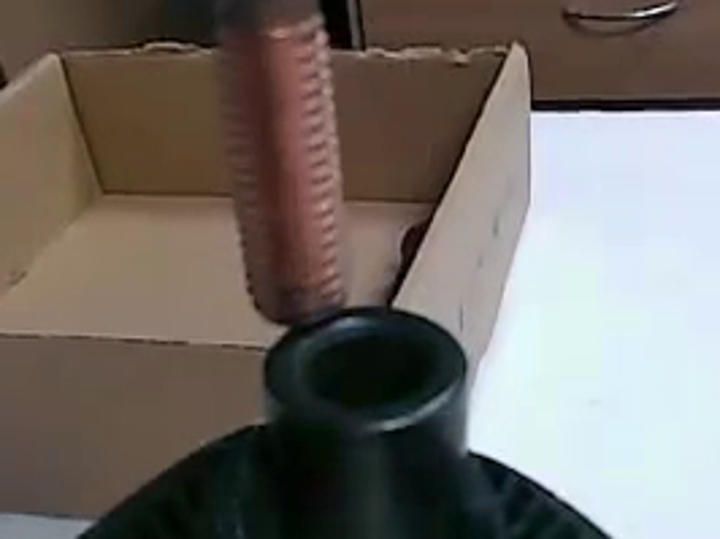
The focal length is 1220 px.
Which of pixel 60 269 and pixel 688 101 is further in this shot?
pixel 688 101

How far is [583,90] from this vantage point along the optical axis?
118.5 cm

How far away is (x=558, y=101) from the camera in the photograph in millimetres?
1211

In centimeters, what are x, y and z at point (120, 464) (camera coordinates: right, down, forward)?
(-5.2, 4.2, 26.6)

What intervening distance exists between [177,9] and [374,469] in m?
1.44

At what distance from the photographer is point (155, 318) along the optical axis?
348 mm

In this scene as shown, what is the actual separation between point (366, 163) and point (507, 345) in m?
0.09

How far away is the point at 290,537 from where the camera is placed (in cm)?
12.4

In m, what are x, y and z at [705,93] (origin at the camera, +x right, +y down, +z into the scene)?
(0.329, -0.168, 1.154)

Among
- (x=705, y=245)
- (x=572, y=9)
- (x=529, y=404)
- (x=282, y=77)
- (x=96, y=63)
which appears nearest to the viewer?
(x=282, y=77)

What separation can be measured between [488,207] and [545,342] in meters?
0.04

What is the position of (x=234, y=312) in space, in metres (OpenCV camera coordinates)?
(-0.035, 0.012, 0.345)

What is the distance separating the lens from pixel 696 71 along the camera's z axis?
114.3 cm

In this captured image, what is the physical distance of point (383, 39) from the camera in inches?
47.53

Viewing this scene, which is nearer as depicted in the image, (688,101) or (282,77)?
(282,77)

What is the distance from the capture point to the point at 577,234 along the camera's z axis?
36.6 centimetres

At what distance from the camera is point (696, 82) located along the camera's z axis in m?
1.15

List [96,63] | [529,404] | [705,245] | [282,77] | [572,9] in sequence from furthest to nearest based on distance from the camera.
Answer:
[572,9], [96,63], [705,245], [529,404], [282,77]

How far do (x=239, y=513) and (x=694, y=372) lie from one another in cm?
20.5

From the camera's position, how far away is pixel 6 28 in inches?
50.94

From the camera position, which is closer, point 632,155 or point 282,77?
point 282,77

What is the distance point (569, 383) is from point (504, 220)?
0.05 m

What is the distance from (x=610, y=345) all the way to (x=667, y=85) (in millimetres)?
898
